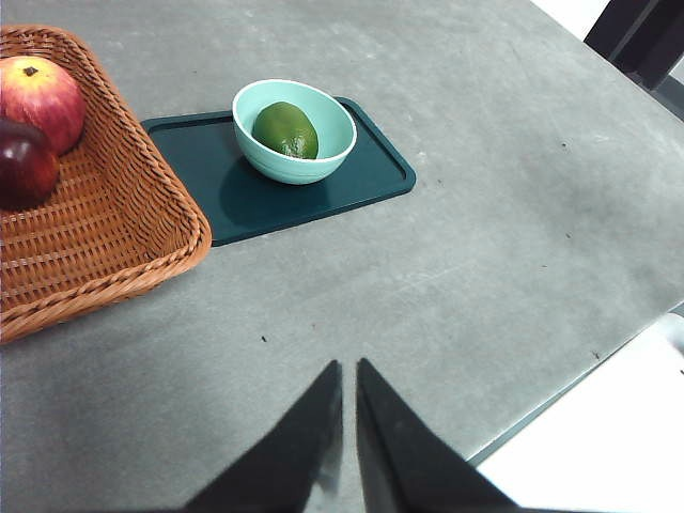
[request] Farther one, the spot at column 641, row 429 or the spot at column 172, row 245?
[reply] Farther: the spot at column 641, row 429
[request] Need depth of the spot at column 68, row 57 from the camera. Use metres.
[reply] That's 0.433 meters.
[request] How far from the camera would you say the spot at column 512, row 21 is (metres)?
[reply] The spot at column 512, row 21 sits about 0.951 meters away.
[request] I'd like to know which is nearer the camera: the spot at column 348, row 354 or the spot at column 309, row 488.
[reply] Looks like the spot at column 309, row 488.
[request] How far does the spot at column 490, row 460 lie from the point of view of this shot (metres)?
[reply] Estimated at 0.373 meters.
